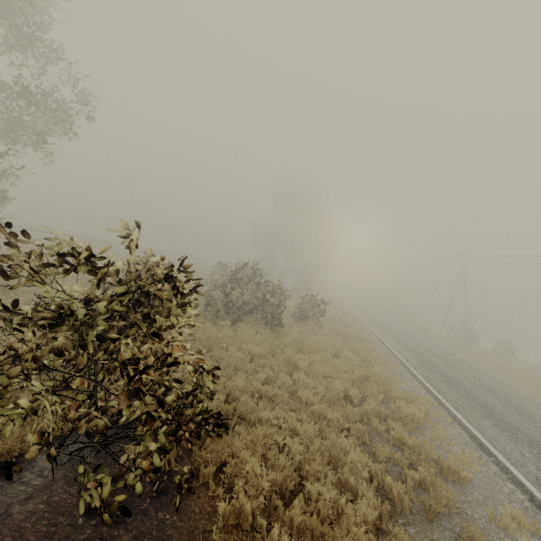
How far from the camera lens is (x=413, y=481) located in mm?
5562

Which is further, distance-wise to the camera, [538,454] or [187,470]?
[538,454]

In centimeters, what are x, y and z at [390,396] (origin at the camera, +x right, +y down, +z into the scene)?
(440, 465, 996)

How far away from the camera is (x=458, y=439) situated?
8.10m

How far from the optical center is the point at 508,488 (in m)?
6.33

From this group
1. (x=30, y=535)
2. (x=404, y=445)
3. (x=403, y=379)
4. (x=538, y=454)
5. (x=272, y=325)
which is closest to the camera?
(x=30, y=535)

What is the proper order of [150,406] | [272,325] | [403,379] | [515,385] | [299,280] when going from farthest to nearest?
1. [299,280]
2. [515,385]
3. [272,325]
4. [403,379]
5. [150,406]

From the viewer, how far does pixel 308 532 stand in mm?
3814

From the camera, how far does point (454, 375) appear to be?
14.9m

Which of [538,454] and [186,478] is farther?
[538,454]

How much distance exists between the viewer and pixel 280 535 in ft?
12.1

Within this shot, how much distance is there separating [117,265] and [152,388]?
168 centimetres

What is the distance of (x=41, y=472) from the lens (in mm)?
4105

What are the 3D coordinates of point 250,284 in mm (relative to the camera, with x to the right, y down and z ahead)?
(-1209, 849, 16469)

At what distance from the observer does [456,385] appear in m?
13.1

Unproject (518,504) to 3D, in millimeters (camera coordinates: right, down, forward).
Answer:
(5367, 5056, 5852)

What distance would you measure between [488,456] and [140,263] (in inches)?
400

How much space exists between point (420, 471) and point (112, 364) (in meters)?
6.43

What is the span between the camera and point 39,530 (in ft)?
11.0

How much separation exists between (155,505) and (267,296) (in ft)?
36.7

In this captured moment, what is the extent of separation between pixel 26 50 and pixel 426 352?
2868 cm

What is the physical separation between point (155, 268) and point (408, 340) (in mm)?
24854

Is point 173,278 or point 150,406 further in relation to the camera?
point 173,278
